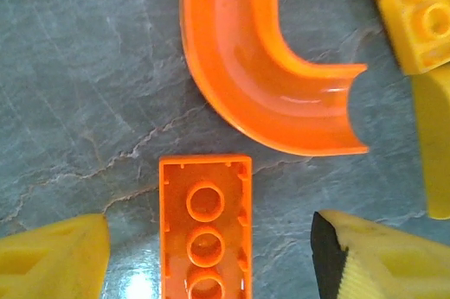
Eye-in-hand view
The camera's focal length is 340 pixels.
finger-to-flat orange brick near (205, 241) gap:
0.03 m
